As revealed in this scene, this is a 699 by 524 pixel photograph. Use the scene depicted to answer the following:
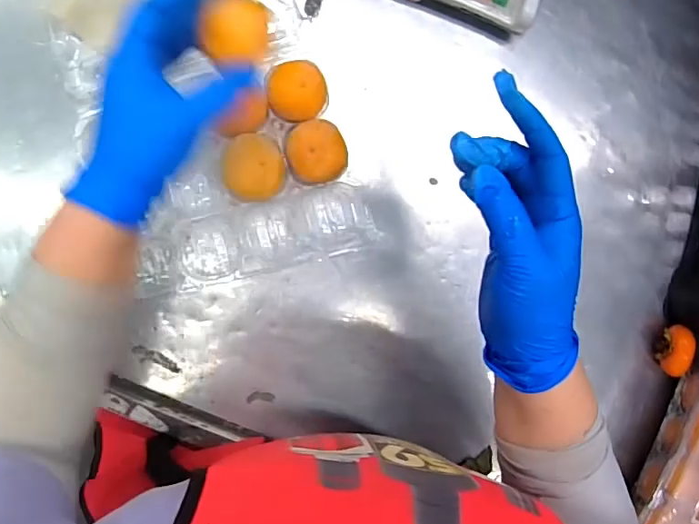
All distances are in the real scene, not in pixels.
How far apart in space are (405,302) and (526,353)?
0.20 meters

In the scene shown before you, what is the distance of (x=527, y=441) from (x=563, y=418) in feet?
0.10

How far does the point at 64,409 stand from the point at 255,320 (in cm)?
20.2

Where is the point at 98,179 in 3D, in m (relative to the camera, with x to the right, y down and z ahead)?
(-0.141, -0.049, 0.295)

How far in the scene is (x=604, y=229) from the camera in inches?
20.15

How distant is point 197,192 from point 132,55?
0.602 feet

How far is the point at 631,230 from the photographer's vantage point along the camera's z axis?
520 millimetres

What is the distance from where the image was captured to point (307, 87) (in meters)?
0.43

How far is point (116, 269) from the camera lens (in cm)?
30.4

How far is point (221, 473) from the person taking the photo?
263 mm

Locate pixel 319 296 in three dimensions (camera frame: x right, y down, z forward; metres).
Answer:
(-0.027, 0.030, 0.485)

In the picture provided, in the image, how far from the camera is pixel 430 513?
252 millimetres

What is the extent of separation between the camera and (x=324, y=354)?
489mm

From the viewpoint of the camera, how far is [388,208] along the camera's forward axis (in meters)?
0.49

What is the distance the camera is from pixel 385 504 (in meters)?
0.25

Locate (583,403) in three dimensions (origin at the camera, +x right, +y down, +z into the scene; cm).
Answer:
(14.9, 7.8, 31.6)
